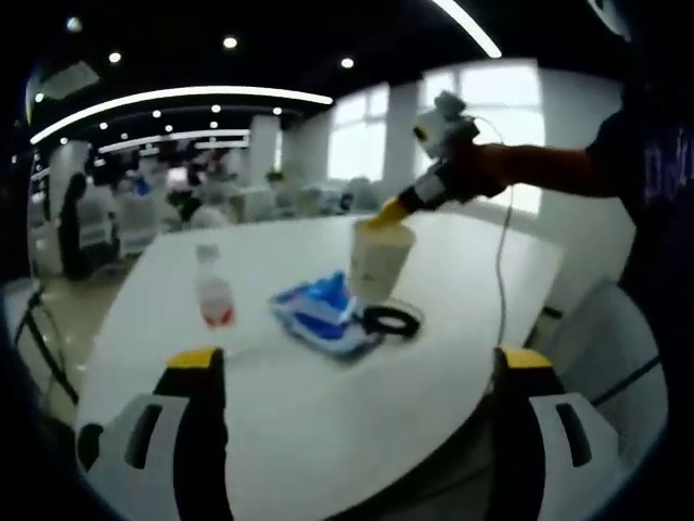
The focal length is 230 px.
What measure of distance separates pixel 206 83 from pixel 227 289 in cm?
459.5

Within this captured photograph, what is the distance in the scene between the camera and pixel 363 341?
0.339m

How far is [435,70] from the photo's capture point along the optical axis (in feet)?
7.246

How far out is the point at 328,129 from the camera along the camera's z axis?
4.409m

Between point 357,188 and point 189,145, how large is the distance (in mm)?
2412

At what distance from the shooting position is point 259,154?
489.8 cm

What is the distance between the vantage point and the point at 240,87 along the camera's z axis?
9.230ft

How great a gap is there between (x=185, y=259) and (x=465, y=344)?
80.1 cm

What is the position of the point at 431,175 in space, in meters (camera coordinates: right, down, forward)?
(0.082, -0.087, 0.234)

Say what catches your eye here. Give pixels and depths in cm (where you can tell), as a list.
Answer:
- white table (325, 434): 19.6 cm
- blue-and-white packet (320, 309): 37.8 cm
- clear water bottle (214, 288)
- black ring (390, 320)

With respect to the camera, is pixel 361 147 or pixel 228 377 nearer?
pixel 228 377

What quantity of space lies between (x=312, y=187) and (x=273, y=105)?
9.560 feet

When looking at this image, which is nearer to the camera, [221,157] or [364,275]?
[364,275]

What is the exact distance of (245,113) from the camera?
4483 mm

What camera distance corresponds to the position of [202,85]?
2488mm

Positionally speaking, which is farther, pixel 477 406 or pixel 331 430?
pixel 477 406

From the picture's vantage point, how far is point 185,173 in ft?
7.701

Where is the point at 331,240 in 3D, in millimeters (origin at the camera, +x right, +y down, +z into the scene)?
(-100, -57, 914)
